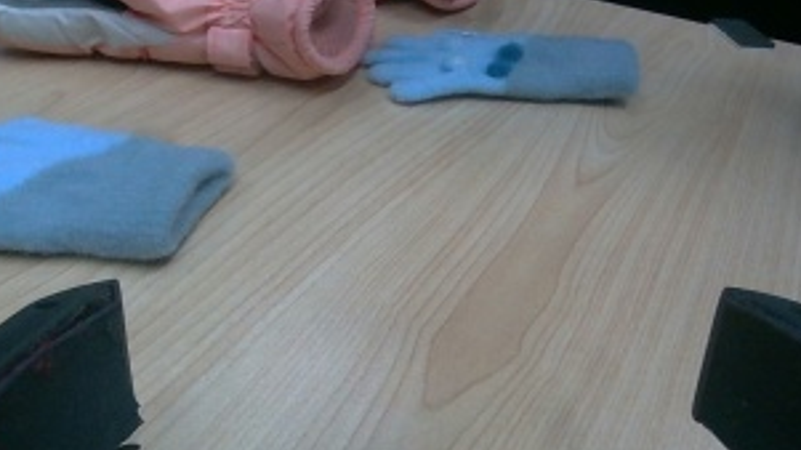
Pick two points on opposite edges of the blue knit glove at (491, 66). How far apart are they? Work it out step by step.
Real size ~ 13.1 cm
Edges: (368, 68), (637, 65)
Apparent size = sqrt((637 - 368)**2 + (68 - 65)**2) = 269 px
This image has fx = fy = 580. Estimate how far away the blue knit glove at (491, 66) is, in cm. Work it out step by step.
Depth = focal length * real size / apparent size = 580 * 13.1 / 269 = 28.2 cm
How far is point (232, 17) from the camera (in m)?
0.260
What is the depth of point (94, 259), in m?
0.182
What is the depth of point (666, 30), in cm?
36.2
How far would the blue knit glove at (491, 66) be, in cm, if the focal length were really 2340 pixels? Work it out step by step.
Depth = focal length * real size / apparent size = 2340 * 13.1 / 269 = 114.0 cm
